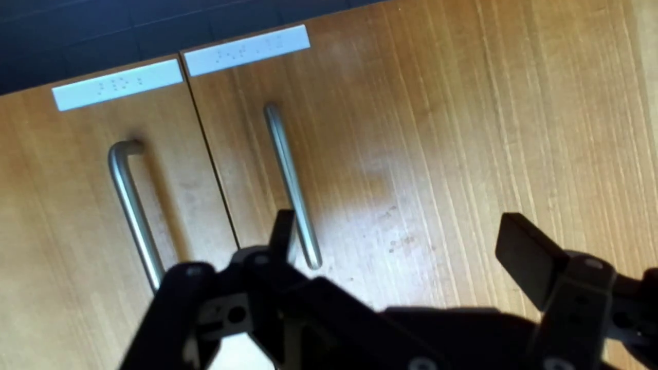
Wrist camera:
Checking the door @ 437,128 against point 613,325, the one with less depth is point 613,325.
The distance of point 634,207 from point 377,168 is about 18.7 cm.
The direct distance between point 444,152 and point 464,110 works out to 3.0 cm.
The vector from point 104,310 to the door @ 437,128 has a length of 24.4 cm.
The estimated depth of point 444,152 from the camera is 24.8 cm.
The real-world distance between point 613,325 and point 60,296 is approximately 28.4 cm.
